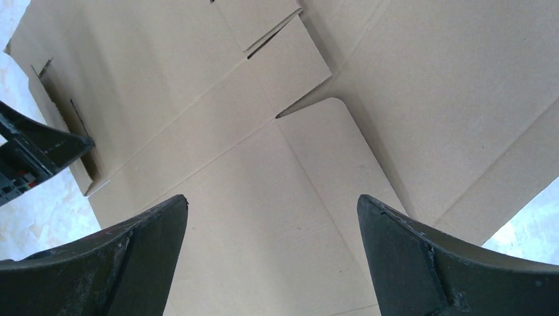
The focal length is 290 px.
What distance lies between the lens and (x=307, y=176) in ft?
0.831

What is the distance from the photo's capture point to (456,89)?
197 mm

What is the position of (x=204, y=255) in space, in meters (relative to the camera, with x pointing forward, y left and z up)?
(0.328, 0.087, -0.111)

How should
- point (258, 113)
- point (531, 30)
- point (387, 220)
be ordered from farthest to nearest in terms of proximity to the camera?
point (258, 113) → point (531, 30) → point (387, 220)

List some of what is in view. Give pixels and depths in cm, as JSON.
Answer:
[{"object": "flat panel", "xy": [264, 217], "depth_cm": 28.7}]

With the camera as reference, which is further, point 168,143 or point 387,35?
point 168,143

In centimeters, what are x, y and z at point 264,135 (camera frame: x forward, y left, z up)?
(26.4, 1.5, 2.3)

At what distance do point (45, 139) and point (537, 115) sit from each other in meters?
0.444

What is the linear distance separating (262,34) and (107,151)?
0.867 ft

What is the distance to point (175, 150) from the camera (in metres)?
0.325

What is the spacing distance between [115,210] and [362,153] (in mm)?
332

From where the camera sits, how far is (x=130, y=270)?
0.295ft

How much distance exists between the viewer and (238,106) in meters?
0.268

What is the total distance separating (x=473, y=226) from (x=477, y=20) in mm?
145

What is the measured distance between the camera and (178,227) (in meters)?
0.133

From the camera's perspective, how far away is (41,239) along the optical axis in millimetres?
456

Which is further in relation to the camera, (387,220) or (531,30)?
(531,30)

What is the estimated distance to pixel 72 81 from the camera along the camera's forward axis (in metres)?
0.384
